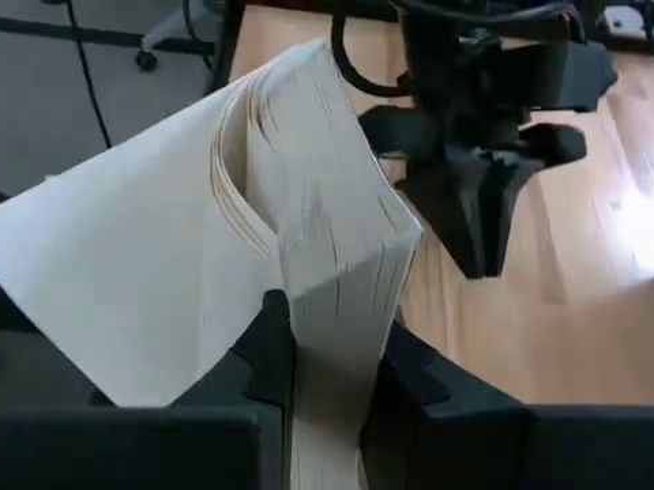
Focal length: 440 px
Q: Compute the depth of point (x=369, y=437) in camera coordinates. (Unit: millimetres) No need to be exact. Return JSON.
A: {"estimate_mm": 82}
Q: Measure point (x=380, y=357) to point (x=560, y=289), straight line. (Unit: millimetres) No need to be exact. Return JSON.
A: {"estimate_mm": 338}
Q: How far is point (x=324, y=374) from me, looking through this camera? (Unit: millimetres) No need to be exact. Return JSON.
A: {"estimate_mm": 82}
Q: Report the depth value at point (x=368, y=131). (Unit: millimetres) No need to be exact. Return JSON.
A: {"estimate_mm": 239}
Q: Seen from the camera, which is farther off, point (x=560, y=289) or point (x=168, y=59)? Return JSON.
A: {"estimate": "point (x=168, y=59)"}
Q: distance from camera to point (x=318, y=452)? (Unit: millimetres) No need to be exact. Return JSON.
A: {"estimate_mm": 89}
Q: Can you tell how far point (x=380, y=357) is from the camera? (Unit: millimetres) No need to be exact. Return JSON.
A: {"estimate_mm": 76}
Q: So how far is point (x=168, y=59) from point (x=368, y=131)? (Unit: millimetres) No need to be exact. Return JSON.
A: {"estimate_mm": 1415}
